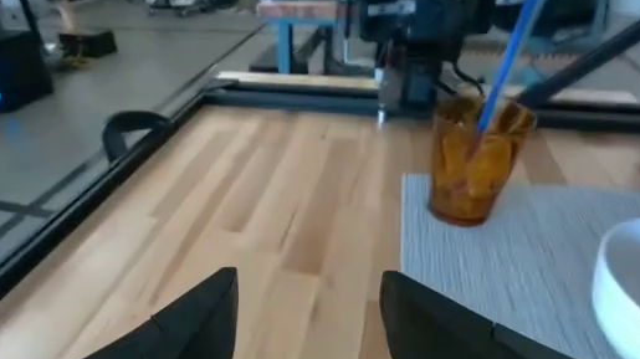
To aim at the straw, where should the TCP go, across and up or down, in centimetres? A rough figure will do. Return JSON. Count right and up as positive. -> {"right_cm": 16, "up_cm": 4}
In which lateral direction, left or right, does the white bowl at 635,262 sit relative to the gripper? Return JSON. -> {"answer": "right"}
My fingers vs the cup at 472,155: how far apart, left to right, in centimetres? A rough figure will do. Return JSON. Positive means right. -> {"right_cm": 16}
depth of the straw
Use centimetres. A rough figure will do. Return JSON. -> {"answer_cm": 31}
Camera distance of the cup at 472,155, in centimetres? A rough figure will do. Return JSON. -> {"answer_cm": 37}
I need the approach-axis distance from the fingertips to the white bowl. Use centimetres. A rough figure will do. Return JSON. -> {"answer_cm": 19}
